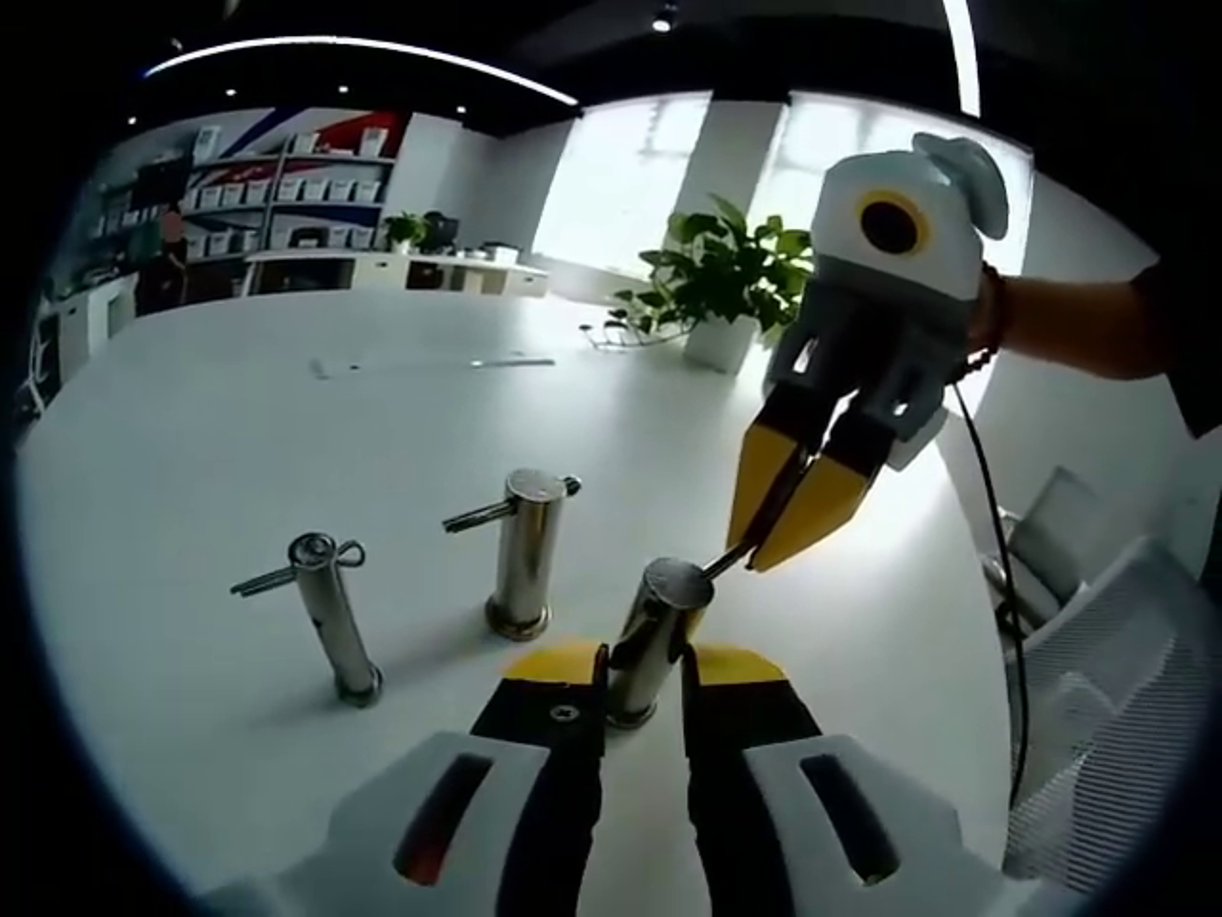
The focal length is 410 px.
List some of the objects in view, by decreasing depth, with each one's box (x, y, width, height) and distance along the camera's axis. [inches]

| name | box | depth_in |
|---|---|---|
| green potted plant | [384, 212, 44, 42] | 93.4 |
| green potted plant | [611, 195, 202, 179] | 27.4 |

